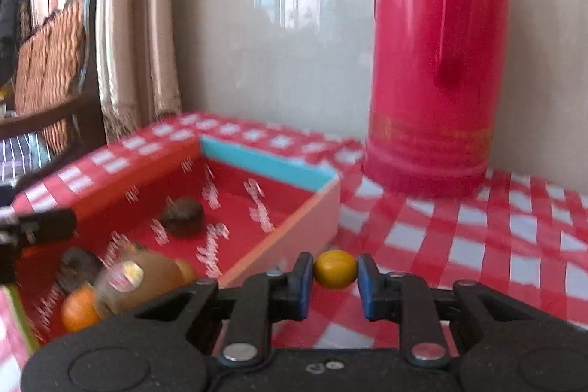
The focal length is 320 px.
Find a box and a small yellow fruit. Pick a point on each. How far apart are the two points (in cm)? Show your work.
Box: at (266, 159), depth: about 28.4 cm
Small yellow fruit: at (334, 268), depth: about 12.5 cm
Difference in the image plane: about 8.3 cm
Depth difference = 28.4 - 12.5 = 15.9 cm
Distance = sqrt(difference in the image plane^2 + depth difference^2) = sqrt(8.3^2 + 15.9^2) = 17.9 cm
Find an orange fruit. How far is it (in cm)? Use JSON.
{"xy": [79, 308], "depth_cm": 13.7}
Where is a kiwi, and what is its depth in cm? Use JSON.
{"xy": [137, 278], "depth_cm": 14.1}
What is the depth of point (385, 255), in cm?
25.5
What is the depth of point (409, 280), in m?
0.095
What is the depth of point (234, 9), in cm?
51.6
